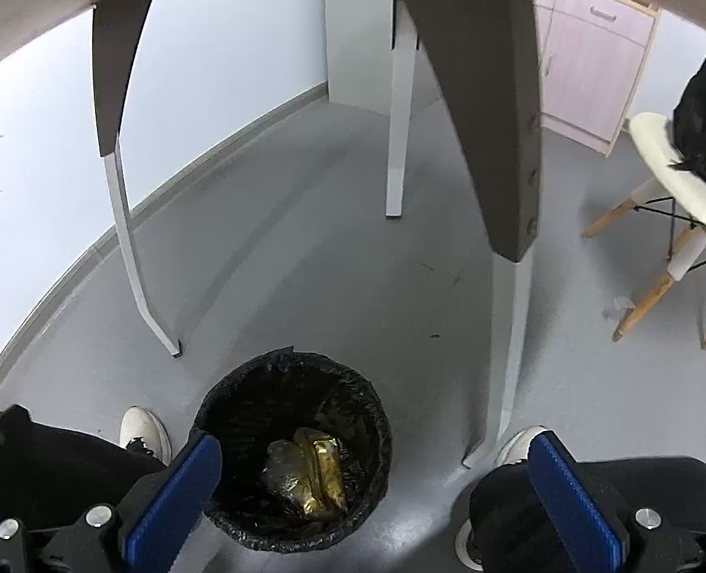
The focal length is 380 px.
Which of these is closer to the viewer: the point at (437, 75) or the point at (340, 499)? -> The point at (437, 75) is closest.
Is the point at (107, 209) nearer to the point the photo was taken from than the point at (651, 142)? (yes/no) -> No
Which object has the greater depth, the point at (348, 362) or the point at (524, 289)? -> The point at (348, 362) is the more distant one.
Please determine how far apart the point at (107, 209) and the point at (651, 142) are. Use centimeters. -> They're about 142.6 cm apart.
From this vantage point, how far off is the point at (532, 376), in centimeters? -> Its depth is about 73.2 cm.
